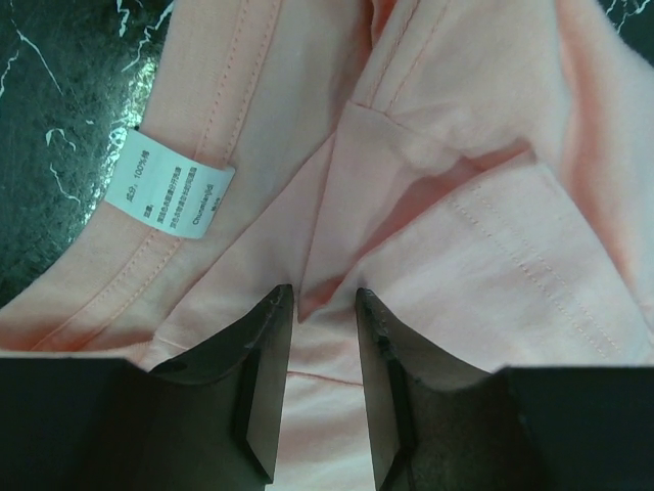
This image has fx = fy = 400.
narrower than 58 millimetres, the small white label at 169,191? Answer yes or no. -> yes
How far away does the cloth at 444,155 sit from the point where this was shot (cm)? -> 12.9
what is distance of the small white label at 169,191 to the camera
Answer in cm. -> 12.1
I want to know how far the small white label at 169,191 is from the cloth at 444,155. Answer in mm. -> 87
